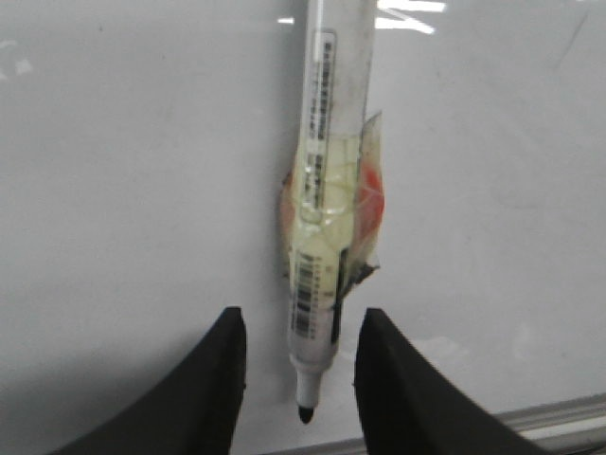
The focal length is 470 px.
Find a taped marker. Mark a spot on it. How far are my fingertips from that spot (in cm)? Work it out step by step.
Where the fingertips would meet: pixel (301, 341), depth: about 11.6 cm
Taped marker: pixel (327, 191), depth: about 11.3 cm
Ahead = object depth - fingertip depth = 11.3 - 11.6 = -0.3 cm
Right of the fingertips: about 0.6 cm
Down from the fingertips: about -3.7 cm
Total distance = sqrt(ahead^2 + right^2 + down^2) = sqrt((-0.3)^2 + 0.6^2 + (-3.7)^2) = 3.8 cm
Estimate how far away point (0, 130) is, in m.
0.125
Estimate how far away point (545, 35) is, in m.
0.131
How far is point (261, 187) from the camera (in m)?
0.136
